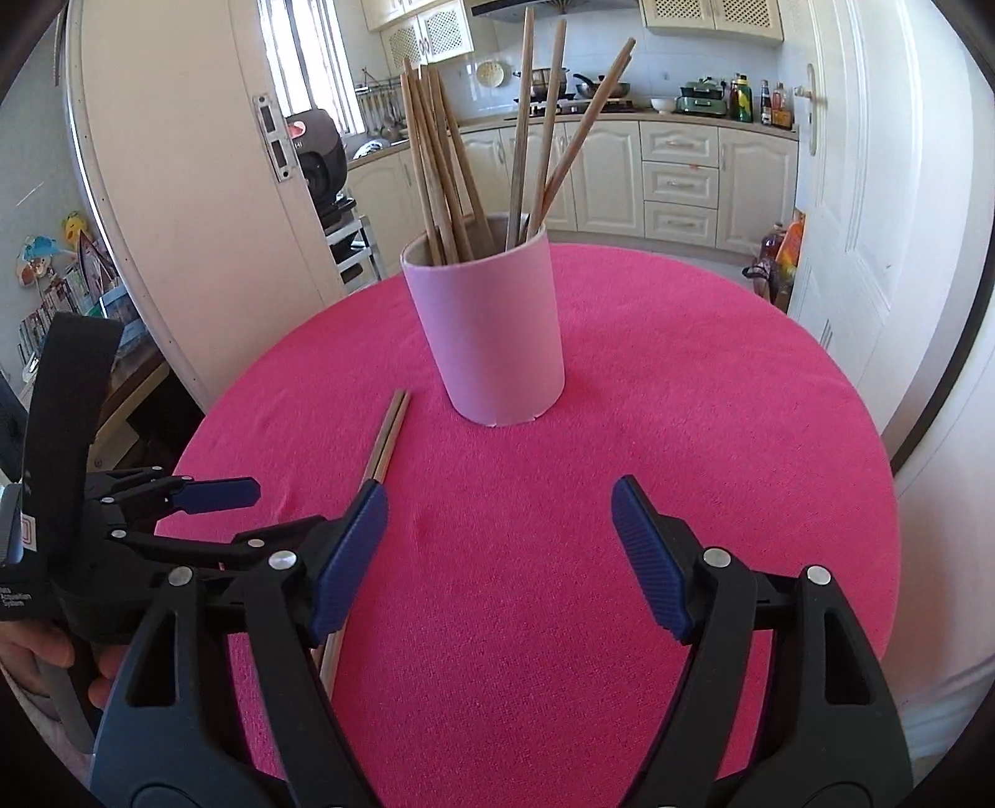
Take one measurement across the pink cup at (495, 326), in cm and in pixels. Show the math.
Actual size: about 7.2 cm
Edge pixels: (426, 335), (558, 319)
Size in pixels = sqrt((558 - 426)^2 + (335 - 319)^2) = 133 px
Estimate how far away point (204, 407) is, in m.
0.401
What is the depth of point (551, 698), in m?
0.114
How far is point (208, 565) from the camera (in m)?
0.096
